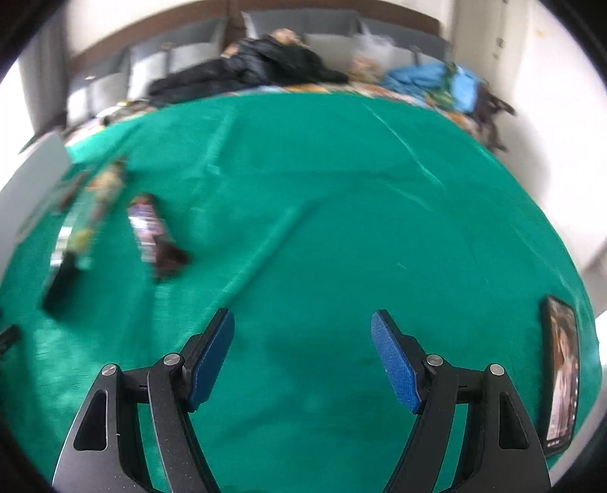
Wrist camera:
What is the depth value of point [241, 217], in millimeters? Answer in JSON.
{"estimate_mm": 179}
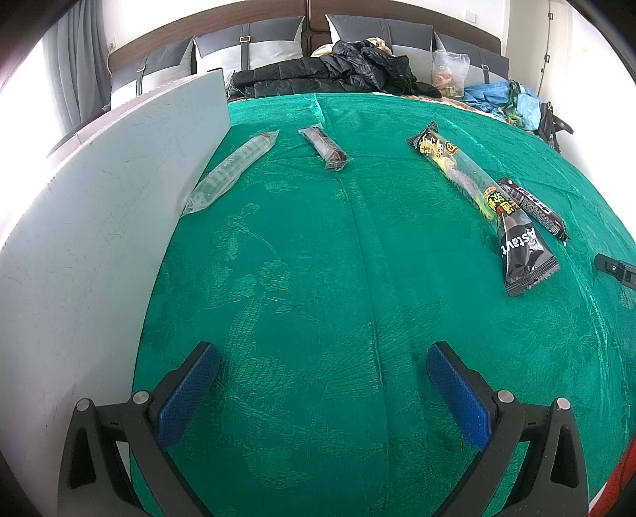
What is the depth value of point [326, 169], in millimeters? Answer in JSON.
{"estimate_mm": 207}
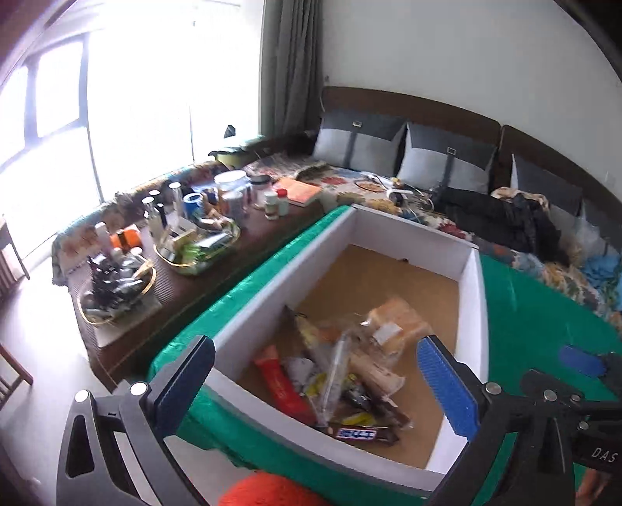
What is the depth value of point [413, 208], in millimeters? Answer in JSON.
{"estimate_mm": 994}
